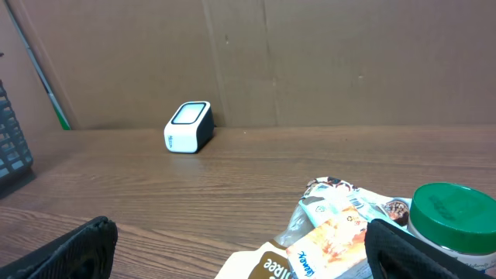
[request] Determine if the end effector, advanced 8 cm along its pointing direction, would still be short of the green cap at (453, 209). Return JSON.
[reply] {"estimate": true}
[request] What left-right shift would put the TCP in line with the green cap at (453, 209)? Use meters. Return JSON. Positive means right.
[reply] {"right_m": 0.182}
